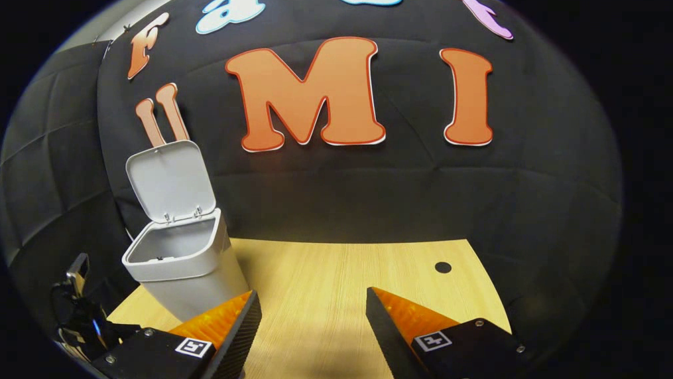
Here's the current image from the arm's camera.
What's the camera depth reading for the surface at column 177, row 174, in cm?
roughly 36.5 centimeters
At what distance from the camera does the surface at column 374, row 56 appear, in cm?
roughly 37.5 centimeters
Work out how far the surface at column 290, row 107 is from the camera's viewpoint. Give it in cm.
roughly 44.9 centimeters
